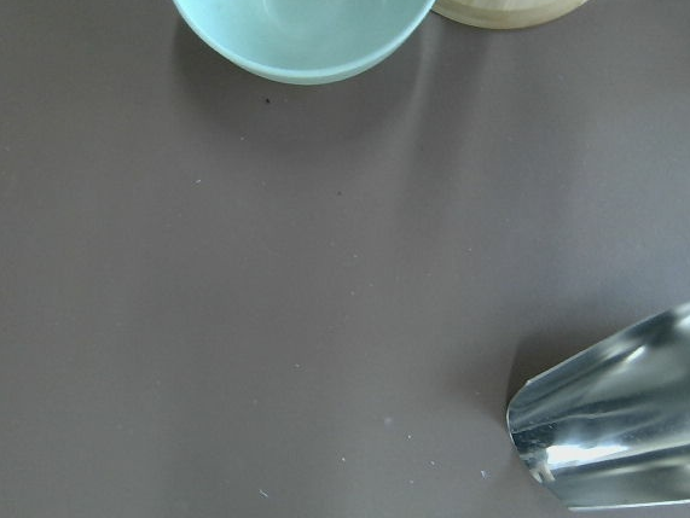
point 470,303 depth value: 303 millimetres
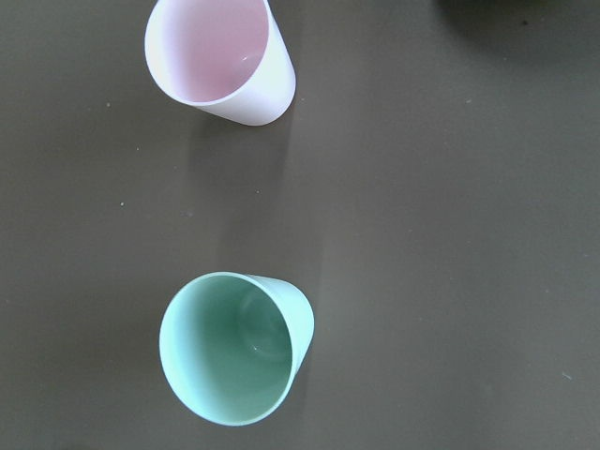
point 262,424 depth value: 298 millimetres
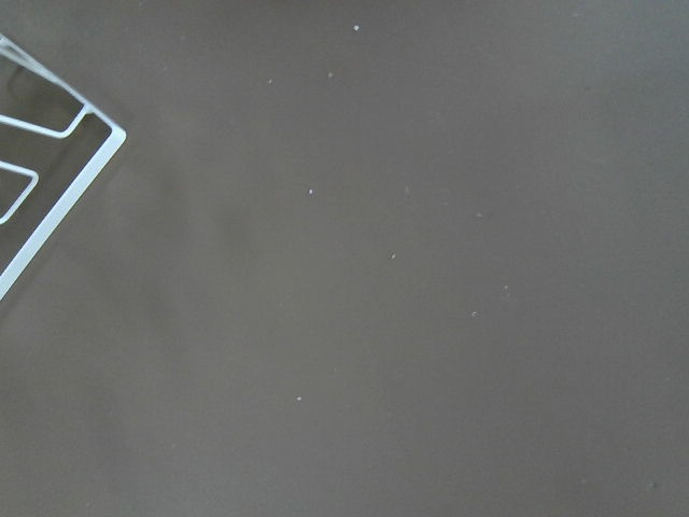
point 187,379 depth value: 323 millimetres
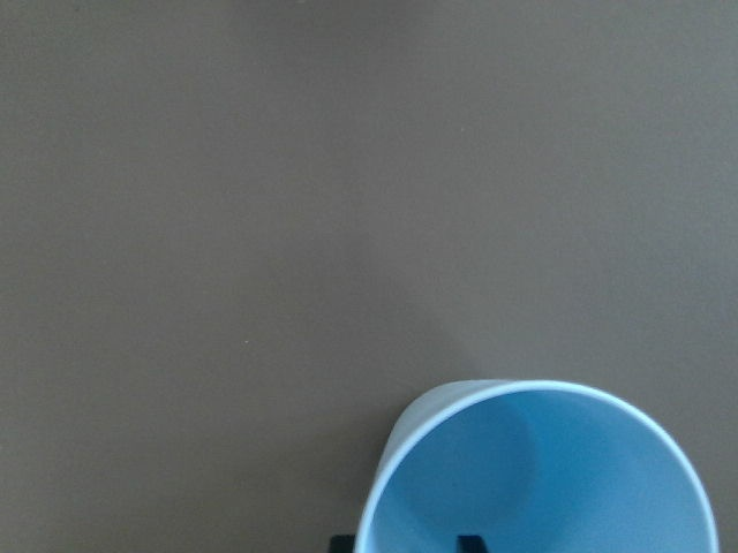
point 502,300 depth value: 198 millimetres
